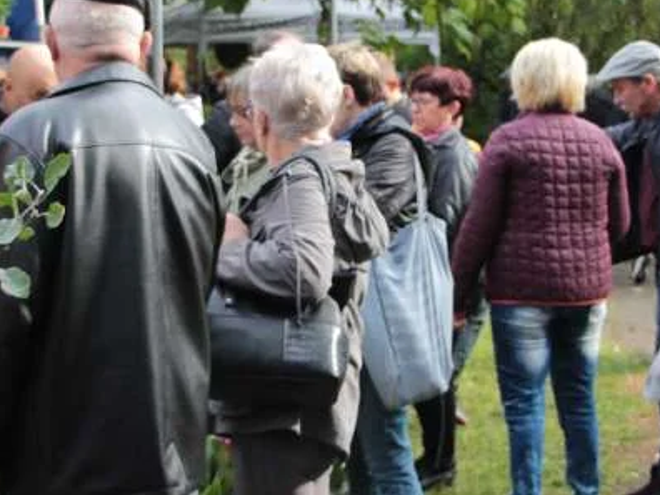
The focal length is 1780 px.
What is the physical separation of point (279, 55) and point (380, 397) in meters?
1.40

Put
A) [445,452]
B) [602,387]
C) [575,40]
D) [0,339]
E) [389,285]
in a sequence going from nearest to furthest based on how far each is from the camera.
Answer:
[0,339] → [389,285] → [445,452] → [602,387] → [575,40]

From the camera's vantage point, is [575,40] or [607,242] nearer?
[607,242]

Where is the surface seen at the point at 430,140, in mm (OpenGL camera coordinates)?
(417, 441, -7362)

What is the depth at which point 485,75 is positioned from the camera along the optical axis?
1106 inches

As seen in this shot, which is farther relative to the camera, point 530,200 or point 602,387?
point 602,387

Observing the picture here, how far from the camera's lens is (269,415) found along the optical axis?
428 centimetres

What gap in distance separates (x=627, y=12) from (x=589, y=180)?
2106cm

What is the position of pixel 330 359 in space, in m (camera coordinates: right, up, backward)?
(0.00, -0.27, -4.25)

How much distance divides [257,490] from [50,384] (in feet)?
3.20

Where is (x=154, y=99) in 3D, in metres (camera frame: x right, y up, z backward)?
(-0.36, 0.31, -3.69)

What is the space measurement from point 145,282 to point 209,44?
20543mm

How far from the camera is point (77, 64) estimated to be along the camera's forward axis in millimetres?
3673

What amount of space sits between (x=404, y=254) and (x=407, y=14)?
25.6 feet

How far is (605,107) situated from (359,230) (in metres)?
9.71

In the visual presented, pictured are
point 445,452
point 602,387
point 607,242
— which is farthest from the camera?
point 602,387

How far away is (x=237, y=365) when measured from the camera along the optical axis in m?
4.18

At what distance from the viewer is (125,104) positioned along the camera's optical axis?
3589mm

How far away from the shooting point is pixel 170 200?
360cm

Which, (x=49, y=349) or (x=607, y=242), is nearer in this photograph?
(x=49, y=349)

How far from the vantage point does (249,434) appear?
170 inches

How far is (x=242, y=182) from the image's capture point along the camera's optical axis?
5.06 metres

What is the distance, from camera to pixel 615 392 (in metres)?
10.7
